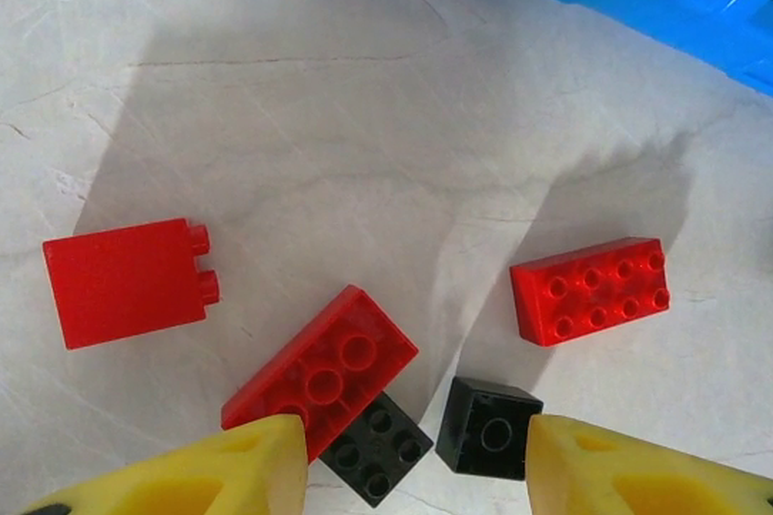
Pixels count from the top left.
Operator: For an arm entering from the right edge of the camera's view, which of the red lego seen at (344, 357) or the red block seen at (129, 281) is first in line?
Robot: the red lego
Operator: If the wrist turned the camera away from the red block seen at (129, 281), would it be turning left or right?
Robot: right
